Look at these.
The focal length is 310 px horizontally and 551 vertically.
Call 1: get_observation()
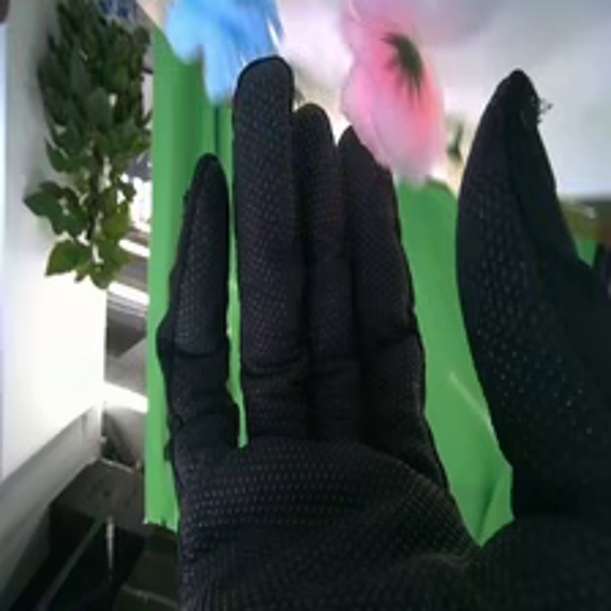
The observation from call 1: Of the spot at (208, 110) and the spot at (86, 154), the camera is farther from the spot at (86, 154).
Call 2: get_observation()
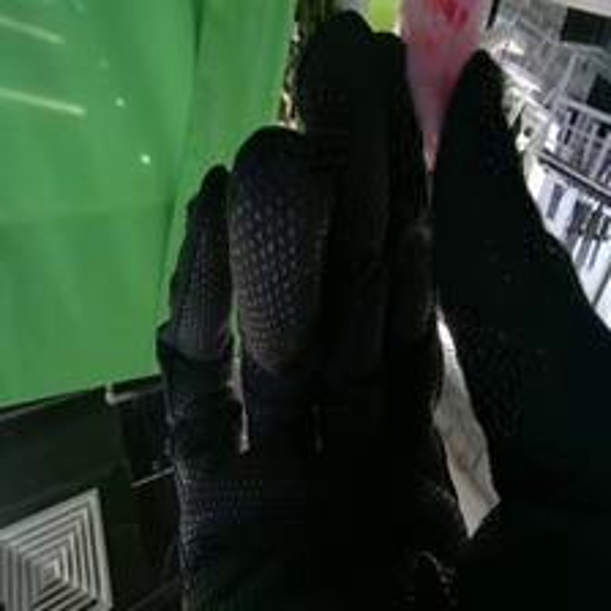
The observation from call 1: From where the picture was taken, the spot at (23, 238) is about 2.1 m away.
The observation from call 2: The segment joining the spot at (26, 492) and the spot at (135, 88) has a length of 1.6 m.
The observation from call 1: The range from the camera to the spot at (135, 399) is 3.2 m.
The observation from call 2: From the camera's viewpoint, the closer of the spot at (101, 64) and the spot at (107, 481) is the spot at (101, 64).
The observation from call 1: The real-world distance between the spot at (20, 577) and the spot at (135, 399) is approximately 1.1 m.
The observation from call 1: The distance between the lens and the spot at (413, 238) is 1.2 m.
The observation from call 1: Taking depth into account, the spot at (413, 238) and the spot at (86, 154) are 2.4 m apart.
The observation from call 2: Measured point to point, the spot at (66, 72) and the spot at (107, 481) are 1.5 m apart.
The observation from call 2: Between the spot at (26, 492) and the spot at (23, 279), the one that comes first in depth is the spot at (23, 279).
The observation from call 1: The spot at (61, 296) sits 2.5 m from the camera.
